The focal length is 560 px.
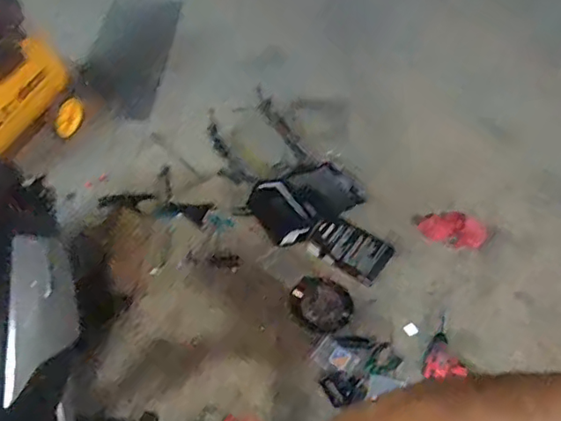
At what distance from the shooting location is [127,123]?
1.83 m

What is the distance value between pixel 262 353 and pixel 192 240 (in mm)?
397

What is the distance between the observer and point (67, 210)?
5.687 ft

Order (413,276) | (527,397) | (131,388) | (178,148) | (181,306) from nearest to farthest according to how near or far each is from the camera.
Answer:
(527,397), (131,388), (181,306), (413,276), (178,148)

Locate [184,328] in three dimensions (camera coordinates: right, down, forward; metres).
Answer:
(-0.253, 0.309, 1.485)

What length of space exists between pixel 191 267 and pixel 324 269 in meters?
0.36

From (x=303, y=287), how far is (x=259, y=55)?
0.94 meters

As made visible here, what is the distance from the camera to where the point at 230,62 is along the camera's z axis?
6.367ft

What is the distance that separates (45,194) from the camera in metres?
1.27

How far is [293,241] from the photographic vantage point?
5.339 ft

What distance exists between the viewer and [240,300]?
4.791 ft

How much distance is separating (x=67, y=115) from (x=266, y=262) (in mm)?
801

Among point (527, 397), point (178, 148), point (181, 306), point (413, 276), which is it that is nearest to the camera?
point (527, 397)

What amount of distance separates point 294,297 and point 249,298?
4.59 inches

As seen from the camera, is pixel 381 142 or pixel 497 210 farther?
pixel 381 142

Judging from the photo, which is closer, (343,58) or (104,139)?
(343,58)

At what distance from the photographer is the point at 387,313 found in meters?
1.49

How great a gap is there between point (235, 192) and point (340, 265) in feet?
1.37

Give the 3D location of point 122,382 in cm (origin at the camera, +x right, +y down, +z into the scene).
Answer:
(-35.6, 38.9, 127.5)

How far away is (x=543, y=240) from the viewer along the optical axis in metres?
1.50

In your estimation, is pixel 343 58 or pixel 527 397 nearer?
pixel 527 397

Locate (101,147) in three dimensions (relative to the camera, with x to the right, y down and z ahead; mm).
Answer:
(-586, -207, 1851)

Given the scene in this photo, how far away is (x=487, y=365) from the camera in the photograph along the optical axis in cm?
139.9
